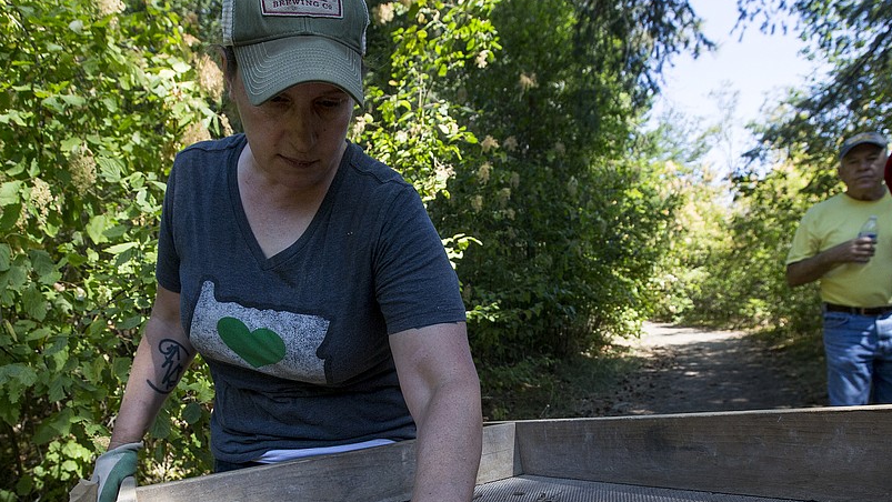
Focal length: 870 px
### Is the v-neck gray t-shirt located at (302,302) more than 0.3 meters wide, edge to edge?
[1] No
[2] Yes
[2]

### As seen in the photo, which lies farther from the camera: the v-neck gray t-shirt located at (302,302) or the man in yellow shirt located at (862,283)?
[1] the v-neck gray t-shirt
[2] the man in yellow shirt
[2]

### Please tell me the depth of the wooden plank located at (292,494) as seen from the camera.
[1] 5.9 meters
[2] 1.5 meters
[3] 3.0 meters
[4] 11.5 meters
[2]

